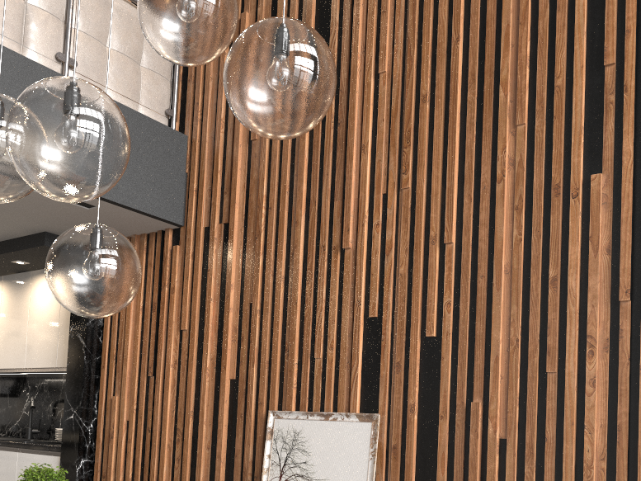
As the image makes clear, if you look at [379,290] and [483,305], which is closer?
[483,305]

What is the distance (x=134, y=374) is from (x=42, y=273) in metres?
1.56

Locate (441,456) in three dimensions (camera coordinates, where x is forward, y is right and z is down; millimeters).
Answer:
(3367, 587, 1024)

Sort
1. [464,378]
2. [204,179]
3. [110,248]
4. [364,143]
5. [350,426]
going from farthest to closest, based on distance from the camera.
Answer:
[204,179] → [364,143] → [350,426] → [464,378] → [110,248]

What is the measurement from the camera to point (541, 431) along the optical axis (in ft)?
10.4

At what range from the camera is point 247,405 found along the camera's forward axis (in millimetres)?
4124

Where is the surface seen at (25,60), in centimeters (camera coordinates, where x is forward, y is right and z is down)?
(402, -156, -94)

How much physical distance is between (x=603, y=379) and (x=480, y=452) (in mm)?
630

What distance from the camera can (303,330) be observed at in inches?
160

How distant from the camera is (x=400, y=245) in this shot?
3.80m

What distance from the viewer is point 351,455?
3609mm

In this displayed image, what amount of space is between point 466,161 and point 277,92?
2340mm

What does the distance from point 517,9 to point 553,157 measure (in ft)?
2.57

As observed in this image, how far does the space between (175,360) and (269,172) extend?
1322mm

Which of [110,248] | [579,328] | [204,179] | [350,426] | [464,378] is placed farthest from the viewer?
[204,179]

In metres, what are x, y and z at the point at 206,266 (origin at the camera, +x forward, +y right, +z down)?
(4.62, -0.72, 0.16)

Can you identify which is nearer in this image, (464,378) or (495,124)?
(464,378)

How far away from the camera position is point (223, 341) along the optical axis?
14.2ft

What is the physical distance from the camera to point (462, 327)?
349 cm

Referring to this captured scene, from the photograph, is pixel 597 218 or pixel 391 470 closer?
pixel 597 218

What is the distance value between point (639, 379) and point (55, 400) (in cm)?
479

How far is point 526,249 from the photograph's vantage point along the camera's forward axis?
3.42 metres

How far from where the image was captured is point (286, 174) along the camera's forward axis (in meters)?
4.36
